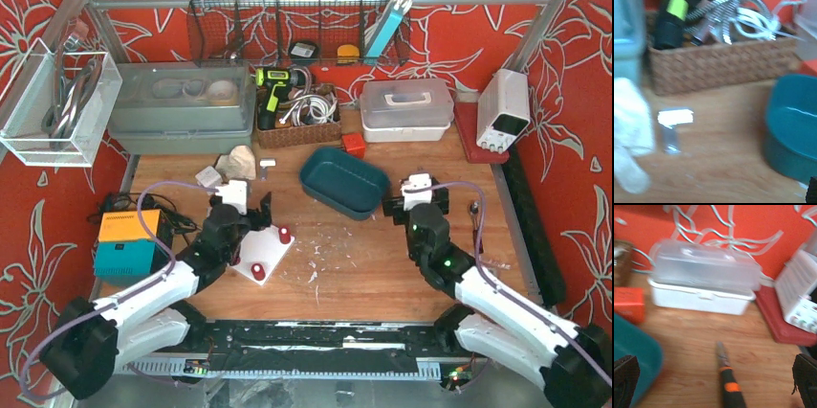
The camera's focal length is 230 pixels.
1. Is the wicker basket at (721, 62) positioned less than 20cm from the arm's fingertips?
Nope.
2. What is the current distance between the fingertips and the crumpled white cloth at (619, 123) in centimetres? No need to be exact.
About 22cm.
